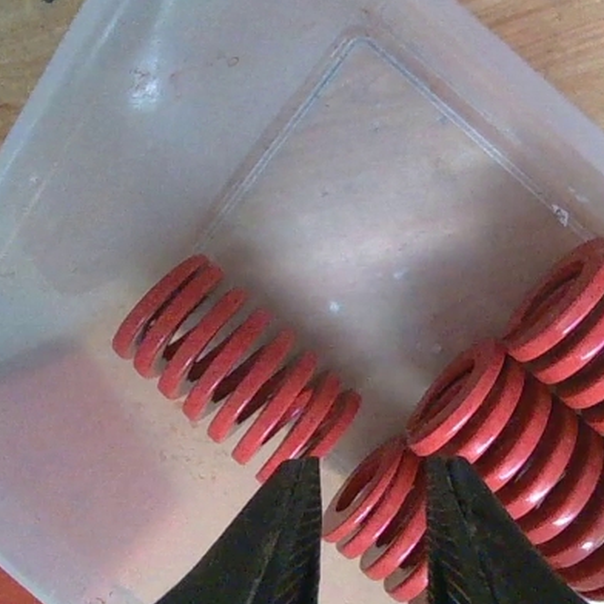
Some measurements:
In this image, the large spring at (191,335) sits on the gripper's left.
The gripper-frame vertical offset from the gripper line to the large spring at (191,335) comes out to 0.5 cm up.
Along the gripper's pointing direction, the large spring at (191,335) lies ahead of the fingertips by 3.6 cm.
